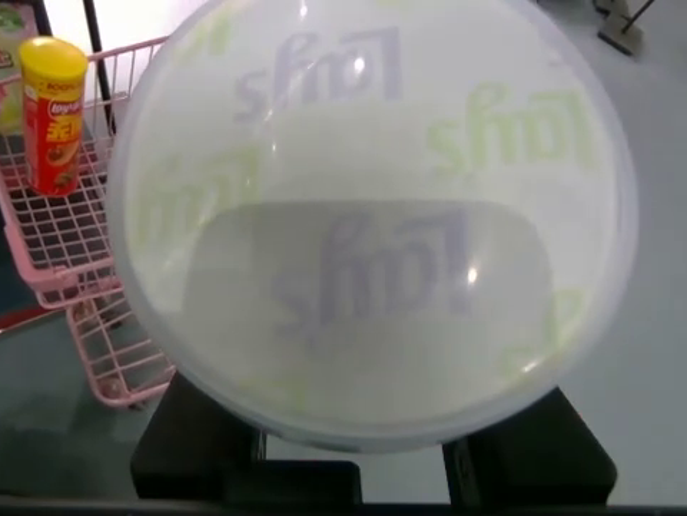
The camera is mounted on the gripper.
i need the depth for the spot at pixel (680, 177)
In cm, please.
233.9 centimetres
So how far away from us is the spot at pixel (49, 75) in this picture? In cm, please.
47.6 centimetres
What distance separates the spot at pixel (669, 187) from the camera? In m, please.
2.260 metres
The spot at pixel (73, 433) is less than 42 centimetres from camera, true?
No
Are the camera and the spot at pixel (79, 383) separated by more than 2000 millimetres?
No
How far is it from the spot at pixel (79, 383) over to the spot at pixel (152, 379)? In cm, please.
18.9 centimetres
